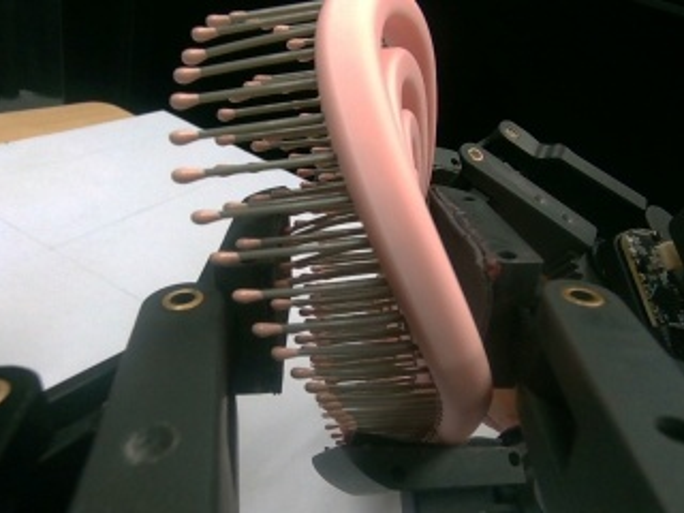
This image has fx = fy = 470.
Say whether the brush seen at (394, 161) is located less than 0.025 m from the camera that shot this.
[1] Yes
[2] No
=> 2
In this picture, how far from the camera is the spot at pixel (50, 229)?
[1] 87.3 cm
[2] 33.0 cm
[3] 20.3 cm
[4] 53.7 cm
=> 2
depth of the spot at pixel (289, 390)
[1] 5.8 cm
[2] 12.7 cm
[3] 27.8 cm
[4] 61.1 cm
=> 3
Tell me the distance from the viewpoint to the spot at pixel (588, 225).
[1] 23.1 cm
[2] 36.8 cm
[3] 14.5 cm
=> 3
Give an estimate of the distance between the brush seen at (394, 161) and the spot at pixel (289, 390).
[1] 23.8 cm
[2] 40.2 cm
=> 1
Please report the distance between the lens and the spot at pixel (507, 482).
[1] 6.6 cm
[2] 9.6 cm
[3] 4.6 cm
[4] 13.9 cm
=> 2
